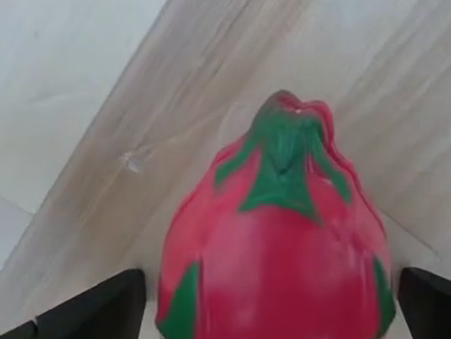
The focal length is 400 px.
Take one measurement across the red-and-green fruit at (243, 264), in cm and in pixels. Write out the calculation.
Actual size ≈ 4.0 cm
Opposite edges: (160, 264), (388, 264)
Size in pixels = 388 − 160 = 228 px
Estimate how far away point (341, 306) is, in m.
0.063
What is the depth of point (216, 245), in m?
0.063
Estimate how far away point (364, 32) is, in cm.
9.4
